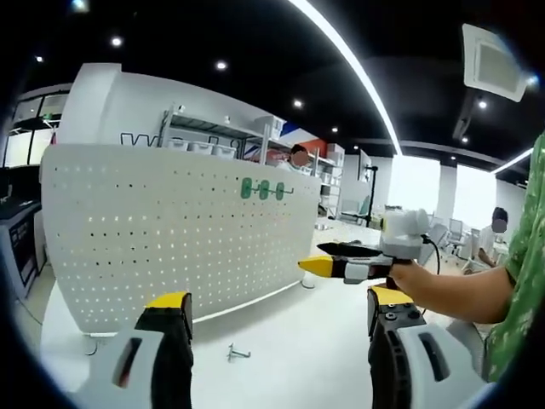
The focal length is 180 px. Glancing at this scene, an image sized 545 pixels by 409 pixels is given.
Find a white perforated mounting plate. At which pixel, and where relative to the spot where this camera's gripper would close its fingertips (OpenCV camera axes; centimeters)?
[171, 239], offset (-18.5, 0.3, 15.4)

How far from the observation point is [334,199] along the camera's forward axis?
500.2 centimetres

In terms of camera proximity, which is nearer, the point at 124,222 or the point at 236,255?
the point at 124,222

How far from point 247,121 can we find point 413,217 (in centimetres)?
339.5

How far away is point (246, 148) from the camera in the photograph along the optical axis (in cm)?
311.7

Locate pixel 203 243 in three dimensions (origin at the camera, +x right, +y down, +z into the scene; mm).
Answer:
(-144, 67, 326)

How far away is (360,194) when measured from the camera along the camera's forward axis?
5517 millimetres

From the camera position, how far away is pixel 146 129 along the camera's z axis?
1.840 metres

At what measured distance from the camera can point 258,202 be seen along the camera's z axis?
406 mm

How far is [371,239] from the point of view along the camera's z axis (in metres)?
1.327

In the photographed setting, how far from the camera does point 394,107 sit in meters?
2.591

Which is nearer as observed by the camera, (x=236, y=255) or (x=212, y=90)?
(x=236, y=255)

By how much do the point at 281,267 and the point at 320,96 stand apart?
3.512m

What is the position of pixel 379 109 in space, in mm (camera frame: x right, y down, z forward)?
(1705, -1650, 2307)

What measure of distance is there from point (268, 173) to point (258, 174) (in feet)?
0.101

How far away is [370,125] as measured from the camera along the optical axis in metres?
3.830

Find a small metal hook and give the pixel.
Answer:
[238, 351]

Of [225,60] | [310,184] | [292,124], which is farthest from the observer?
[292,124]

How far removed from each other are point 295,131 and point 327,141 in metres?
1.487
